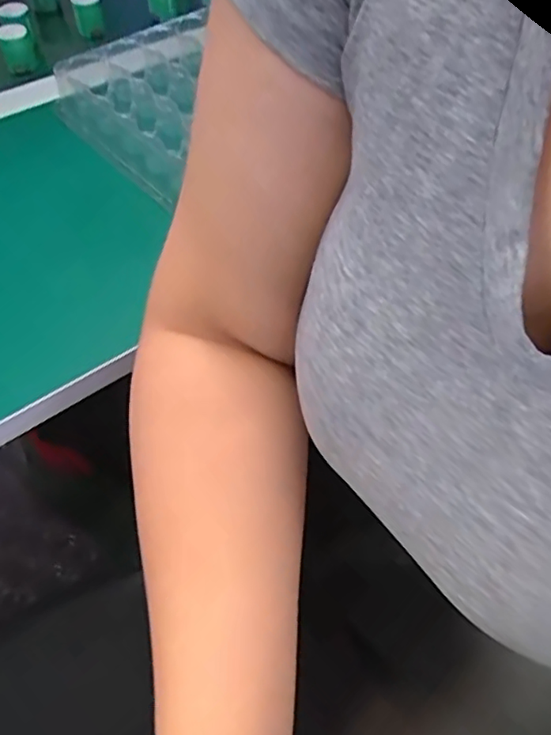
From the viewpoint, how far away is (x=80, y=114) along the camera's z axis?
518mm

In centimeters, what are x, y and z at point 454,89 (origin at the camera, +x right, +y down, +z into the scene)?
(5.4, -8.3, 17.8)

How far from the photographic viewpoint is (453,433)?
0.697 ft

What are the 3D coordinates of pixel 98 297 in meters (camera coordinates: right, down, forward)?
(-0.216, -0.085, 0.734)

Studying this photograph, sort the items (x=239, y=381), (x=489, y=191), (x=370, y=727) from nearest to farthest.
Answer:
1. (x=489, y=191)
2. (x=239, y=381)
3. (x=370, y=727)

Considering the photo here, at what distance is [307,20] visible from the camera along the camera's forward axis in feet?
0.690

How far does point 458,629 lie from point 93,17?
68.5 cm

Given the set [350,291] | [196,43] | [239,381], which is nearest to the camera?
[350,291]

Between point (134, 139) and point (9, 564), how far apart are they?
1.899 ft

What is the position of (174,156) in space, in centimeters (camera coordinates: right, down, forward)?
(-8.2, -17.1, 48.4)

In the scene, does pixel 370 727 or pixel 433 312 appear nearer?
pixel 433 312

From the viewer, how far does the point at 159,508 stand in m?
0.287

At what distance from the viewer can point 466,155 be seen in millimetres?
181

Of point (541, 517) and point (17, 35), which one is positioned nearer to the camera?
point (541, 517)

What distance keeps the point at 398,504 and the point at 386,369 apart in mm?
60

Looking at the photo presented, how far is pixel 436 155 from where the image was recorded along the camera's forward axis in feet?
0.615

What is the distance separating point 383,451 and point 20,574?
2.343ft

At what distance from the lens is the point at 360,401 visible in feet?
0.757

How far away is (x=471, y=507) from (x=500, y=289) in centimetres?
8.0

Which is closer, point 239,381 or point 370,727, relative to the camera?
point 239,381

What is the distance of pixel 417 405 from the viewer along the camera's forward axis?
8.55 inches

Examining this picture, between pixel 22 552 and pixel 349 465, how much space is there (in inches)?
27.09

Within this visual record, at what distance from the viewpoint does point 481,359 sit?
19.9 cm
